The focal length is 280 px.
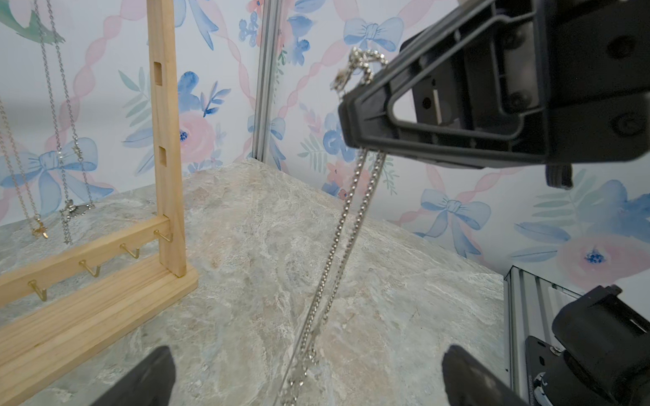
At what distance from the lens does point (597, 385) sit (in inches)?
12.41

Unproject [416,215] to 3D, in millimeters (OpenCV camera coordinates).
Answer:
(220, 28, 696)

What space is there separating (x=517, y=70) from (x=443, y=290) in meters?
0.459

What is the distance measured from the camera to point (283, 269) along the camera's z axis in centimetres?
46.1

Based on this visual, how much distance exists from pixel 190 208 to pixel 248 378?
0.350m

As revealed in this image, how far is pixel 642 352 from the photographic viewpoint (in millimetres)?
277

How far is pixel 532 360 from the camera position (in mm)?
407

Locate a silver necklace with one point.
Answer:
(343, 223)

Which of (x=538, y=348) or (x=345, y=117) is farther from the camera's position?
(x=538, y=348)

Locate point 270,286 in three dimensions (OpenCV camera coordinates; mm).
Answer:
(-85, 119, 425)

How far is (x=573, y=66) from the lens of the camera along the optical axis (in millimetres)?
111

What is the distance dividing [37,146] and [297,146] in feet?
1.799

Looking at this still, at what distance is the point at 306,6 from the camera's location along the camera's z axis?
0.681m

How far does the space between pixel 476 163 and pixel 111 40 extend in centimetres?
61.1

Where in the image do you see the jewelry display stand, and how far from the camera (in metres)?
[58,323], 0.295 metres

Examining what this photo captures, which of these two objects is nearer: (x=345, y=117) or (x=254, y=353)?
(x=345, y=117)

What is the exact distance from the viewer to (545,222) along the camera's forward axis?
57.4 centimetres

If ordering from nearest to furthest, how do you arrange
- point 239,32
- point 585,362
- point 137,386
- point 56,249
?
point 137,386
point 585,362
point 56,249
point 239,32

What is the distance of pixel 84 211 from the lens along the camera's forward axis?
0.476 meters
